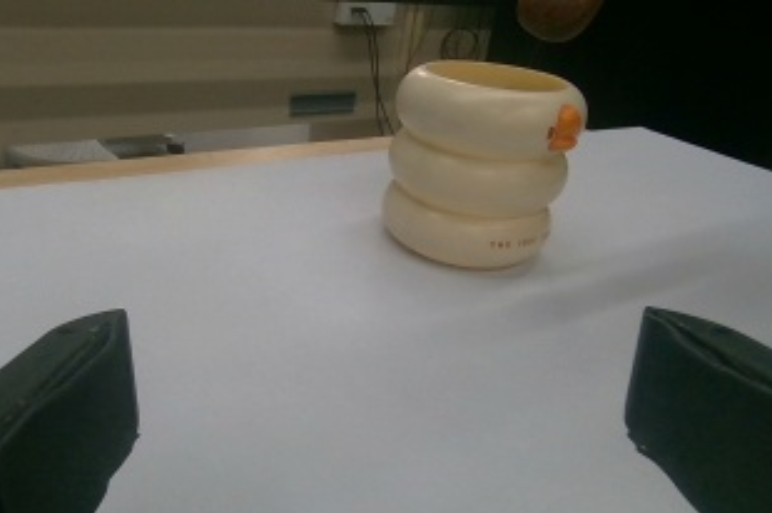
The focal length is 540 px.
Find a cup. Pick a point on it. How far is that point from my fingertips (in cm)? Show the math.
Where the fingertips would meet: pixel (368, 335), depth ≈ 11.4 cm
Cup: pixel (484, 160), depth ≈ 27.9 cm
Forward = object depth − fingertip depth = 27.9 − 11.4 = 16.5 cm
Right of the fingertips ≈ 7.4 cm
Down from the fingertips ≈ -7.9 cm
Straight-line distance = √(forward² + right² + down²) = √(16.5² + 7.4² + (-7.9)²) = 19.7 cm
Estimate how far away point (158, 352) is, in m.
0.23
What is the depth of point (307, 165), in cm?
43.7
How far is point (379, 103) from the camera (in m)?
1.66
